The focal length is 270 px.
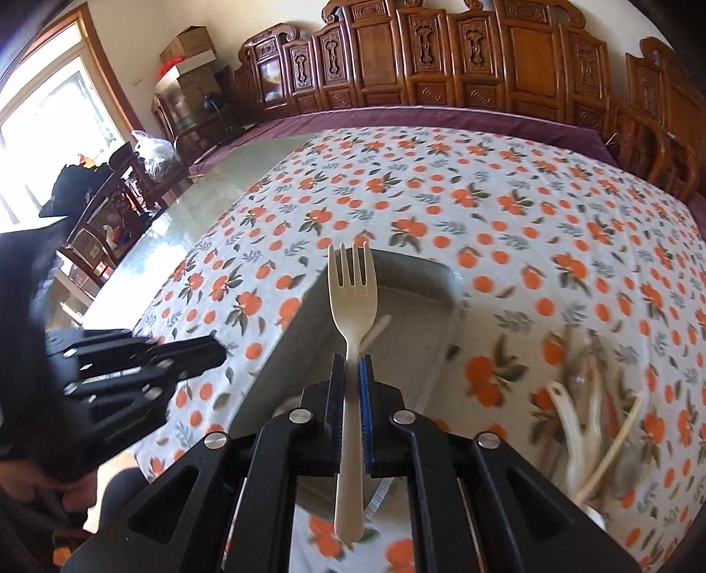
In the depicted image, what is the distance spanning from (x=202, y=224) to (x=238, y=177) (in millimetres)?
185

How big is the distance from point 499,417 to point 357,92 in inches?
56.54

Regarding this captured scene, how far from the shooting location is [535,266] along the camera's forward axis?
0.249 meters

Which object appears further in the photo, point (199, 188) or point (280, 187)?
point (199, 188)

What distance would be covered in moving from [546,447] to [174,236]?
725 mm

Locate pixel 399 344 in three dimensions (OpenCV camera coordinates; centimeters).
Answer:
(4.3, 4.2, 24.1)

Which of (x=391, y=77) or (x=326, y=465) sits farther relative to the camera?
(x=391, y=77)

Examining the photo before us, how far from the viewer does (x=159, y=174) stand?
4.252ft

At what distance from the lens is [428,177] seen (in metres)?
0.390

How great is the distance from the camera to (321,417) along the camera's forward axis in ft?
0.262

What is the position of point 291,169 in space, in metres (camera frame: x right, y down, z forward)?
(-0.130, -0.277, 0.532)

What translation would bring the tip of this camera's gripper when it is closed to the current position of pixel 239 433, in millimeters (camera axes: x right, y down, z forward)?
(-88, 69, 51)

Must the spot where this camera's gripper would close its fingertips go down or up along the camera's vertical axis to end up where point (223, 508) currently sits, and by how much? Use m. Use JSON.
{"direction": "down", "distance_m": 0.017}

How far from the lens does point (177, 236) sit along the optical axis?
0.515 metres

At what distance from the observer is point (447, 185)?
0.365m

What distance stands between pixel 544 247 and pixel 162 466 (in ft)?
1.698

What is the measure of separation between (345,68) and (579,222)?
1.326 meters

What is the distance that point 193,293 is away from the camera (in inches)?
14.58

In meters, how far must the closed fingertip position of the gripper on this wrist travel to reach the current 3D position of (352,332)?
0.020

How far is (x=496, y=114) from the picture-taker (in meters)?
0.769

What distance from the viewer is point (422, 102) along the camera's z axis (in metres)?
0.963

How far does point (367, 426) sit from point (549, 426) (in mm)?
189

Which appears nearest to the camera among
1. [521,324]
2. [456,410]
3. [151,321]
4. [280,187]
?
[456,410]

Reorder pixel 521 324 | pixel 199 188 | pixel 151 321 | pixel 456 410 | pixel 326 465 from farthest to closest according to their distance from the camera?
pixel 199 188 > pixel 151 321 > pixel 521 324 > pixel 456 410 > pixel 326 465

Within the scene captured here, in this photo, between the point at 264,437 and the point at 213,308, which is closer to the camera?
the point at 264,437

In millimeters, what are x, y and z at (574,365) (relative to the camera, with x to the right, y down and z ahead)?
(202, 62, 179)

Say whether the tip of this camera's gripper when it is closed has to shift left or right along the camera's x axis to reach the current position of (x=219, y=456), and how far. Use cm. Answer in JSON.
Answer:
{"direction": "left", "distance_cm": 3.6}
